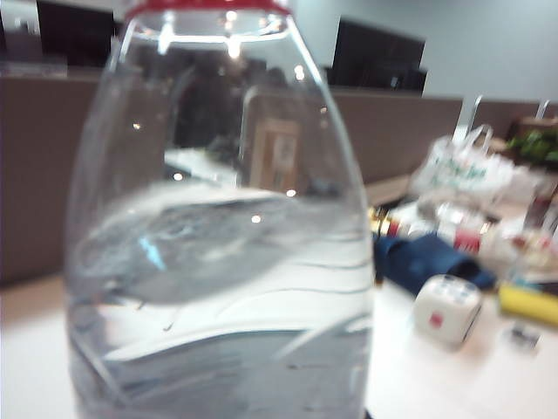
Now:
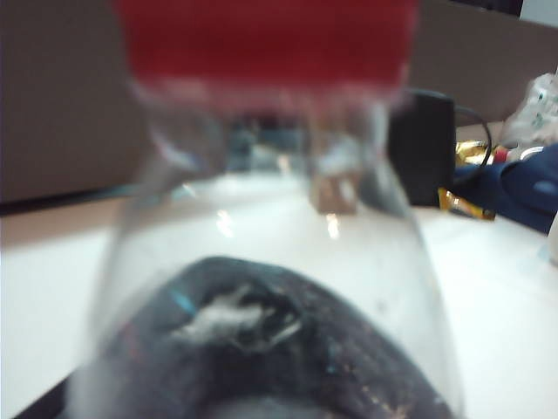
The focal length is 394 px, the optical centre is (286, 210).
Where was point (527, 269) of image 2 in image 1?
[397, 337]
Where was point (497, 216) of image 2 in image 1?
[385, 280]
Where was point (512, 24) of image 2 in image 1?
[414, 103]
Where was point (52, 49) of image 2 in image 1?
[23, 166]
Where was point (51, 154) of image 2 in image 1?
[17, 247]
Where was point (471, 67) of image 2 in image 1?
[380, 138]
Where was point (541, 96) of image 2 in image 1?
[438, 159]
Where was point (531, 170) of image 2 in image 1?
[408, 252]
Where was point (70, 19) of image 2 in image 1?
[39, 141]
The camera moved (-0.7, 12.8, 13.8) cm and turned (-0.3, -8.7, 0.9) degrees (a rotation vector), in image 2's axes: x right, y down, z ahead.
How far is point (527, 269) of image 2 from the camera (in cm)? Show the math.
Same point in image 1: (397, 337)
Lens distortion: small
With the camera's turn undone = (397, 337) rotated by (0.3, 8.7, -0.9) degrees = (467, 340)
Parallax in y = 340 - 269 = 71 px
Pixels from centre = 340 - 210 = 130 px
Depth = (focal length * move down - pixels from centre * move ahead) / parallax = (394 * 12.8 - 130 * 13.8) / 71 = (5043.2 - 1794) / 71 = 3249.2 / 71 = 45.8 cm
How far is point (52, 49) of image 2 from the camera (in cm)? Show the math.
Same point in image 1: (23, 166)
Lens distortion: small
With the camera's turn undone = (23, 166) rotated by (0.3, 8.7, -0.9) degrees = (101, 171)
Parallax in y = 171 - 49 = 122 px
Pixels from centre = 171 - 210 = -39 px
Depth = (focal length * move down - pixels from centre * move ahead) / parallax = (394 * 12.8 - (-39) * 13.8) / 122 = (5043.2 - (-538.2)) / 122 = 5581.4 / 122 = 45.7 cm
